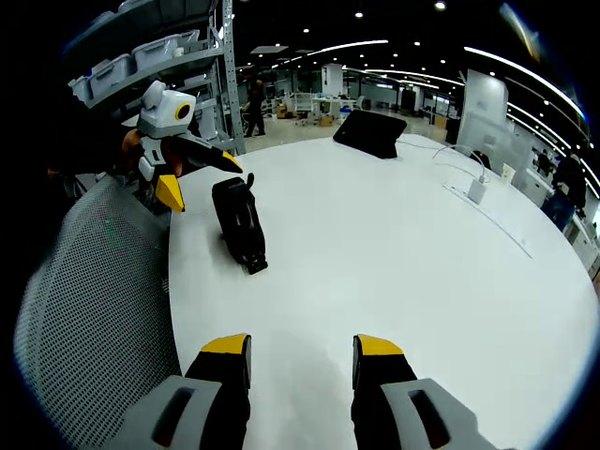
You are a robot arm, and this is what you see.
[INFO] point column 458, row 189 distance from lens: 0.340 metres
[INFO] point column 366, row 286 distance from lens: 0.195 metres
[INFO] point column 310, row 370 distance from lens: 0.138 metres
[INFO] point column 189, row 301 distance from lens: 0.187 metres
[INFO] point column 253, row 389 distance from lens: 0.125 metres
